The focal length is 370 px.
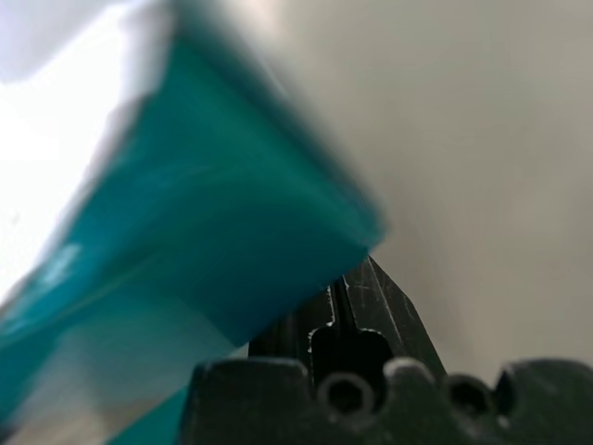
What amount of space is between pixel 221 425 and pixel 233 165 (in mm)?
42

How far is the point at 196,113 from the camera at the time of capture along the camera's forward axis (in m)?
0.067

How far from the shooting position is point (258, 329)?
0.223 feet

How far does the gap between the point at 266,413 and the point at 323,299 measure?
0.077 ft

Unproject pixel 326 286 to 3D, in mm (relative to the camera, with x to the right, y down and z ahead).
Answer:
(6, 12, 68)

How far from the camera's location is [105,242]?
0.065 metres

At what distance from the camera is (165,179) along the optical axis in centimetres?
6.3

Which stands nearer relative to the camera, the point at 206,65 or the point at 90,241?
the point at 90,241

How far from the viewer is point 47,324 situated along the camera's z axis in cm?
7.5

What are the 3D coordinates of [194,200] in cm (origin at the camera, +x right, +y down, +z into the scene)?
(-1.7, -0.4, 6.5)

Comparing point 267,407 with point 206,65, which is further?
point 206,65

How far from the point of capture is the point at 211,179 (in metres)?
0.065

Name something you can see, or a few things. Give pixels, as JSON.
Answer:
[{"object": "shoebox", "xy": [186, 233]}]

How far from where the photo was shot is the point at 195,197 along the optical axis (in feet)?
0.213

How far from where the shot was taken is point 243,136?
0.240 ft
